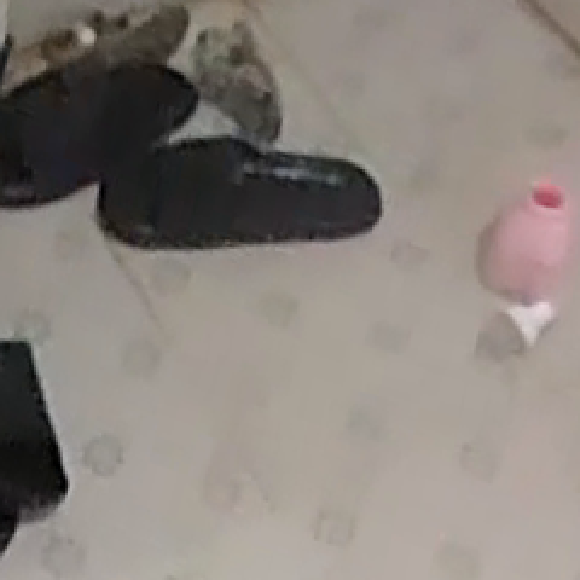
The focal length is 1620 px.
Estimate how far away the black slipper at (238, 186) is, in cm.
154.7
